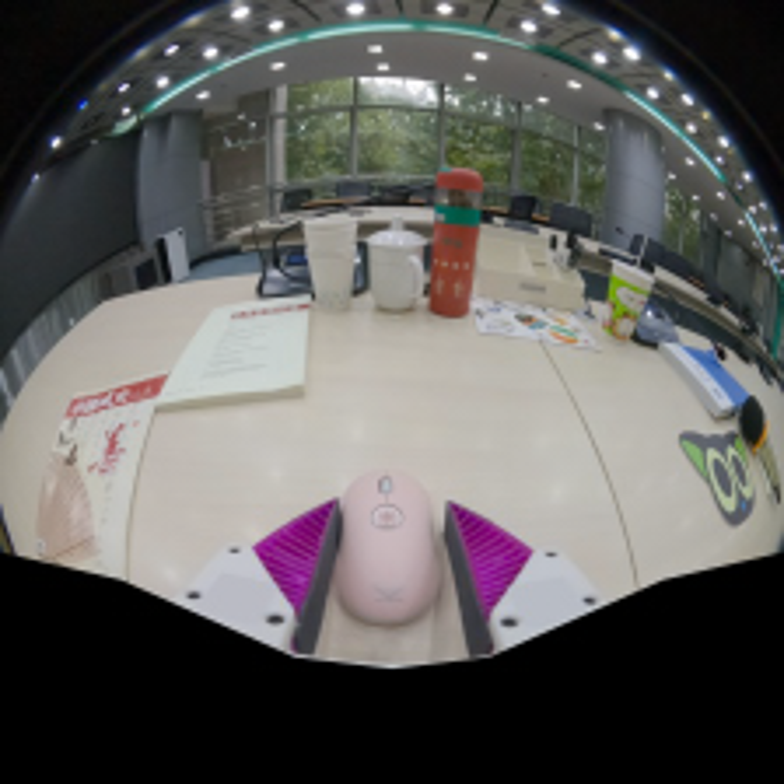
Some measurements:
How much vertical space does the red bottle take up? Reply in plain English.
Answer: The red bottle stands 20.8cm high.
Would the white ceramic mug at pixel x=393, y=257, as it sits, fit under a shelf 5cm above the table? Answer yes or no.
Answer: no
